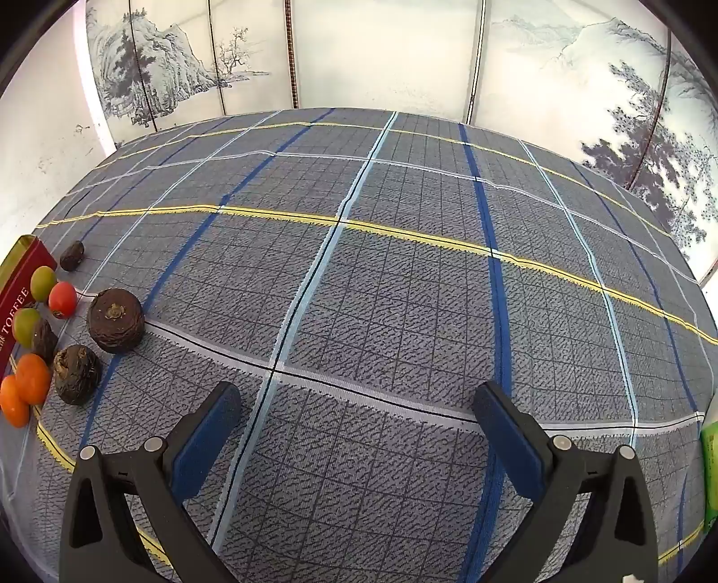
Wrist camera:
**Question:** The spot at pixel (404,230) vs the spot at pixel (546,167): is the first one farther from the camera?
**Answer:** no

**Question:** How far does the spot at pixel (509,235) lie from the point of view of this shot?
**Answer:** 6.9 inches

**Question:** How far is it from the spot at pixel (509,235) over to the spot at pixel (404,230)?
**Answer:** 3.2 inches

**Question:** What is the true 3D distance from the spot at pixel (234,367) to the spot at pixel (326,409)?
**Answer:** 1.9 inches

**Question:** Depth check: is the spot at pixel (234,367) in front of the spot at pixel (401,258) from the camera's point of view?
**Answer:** yes

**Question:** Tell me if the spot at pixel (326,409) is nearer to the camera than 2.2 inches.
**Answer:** no

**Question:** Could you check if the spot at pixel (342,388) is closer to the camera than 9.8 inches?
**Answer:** yes

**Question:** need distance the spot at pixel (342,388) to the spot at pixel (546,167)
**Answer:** 15.1 inches

